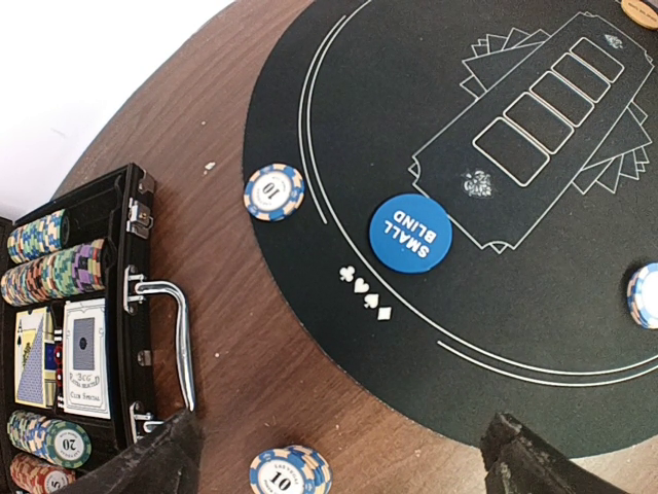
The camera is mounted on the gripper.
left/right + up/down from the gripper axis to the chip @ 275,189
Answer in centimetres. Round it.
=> 4 centimetres left, then 4 centimetres up
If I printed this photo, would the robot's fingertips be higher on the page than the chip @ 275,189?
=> no
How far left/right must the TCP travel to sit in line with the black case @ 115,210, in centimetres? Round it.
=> 17 centimetres left
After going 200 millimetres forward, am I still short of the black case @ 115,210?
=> no
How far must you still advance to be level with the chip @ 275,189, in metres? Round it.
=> 0.15 metres
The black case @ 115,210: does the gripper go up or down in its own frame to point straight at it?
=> up
